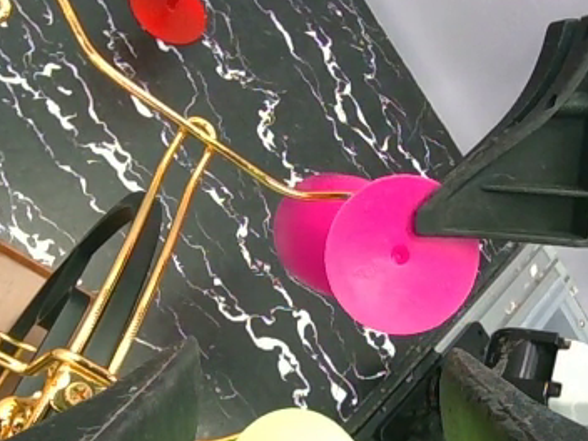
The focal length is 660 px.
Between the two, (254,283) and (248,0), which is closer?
(254,283)

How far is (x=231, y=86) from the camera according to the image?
0.649 metres

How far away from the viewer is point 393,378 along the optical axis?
0.640 meters

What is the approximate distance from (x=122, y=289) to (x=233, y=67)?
1.511 feet

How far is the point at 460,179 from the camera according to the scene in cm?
29.6

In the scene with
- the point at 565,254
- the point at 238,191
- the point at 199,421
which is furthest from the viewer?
the point at 565,254

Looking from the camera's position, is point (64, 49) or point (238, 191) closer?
point (64, 49)

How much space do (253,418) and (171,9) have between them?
1.256 feet

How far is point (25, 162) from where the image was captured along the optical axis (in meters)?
0.516

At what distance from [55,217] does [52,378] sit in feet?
1.091

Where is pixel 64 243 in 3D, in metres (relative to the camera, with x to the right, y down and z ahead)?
(-0.176, 0.018, 0.511)

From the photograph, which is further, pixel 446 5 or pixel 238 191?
pixel 446 5

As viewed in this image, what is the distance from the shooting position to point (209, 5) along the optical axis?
666mm

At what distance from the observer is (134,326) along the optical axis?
8.75 inches

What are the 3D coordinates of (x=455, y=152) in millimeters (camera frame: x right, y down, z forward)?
(198, -82, 805)

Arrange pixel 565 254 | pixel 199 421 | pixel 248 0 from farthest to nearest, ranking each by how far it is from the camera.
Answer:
pixel 565 254 → pixel 248 0 → pixel 199 421

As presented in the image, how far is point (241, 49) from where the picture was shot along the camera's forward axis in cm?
67.1

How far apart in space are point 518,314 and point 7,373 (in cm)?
57.4

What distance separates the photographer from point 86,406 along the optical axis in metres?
0.103

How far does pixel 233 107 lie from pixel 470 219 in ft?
1.265

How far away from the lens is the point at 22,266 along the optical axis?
47.7 centimetres

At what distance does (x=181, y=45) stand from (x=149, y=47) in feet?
0.107

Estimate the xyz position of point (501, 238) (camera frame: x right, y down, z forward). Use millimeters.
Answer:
(95, 8, 295)
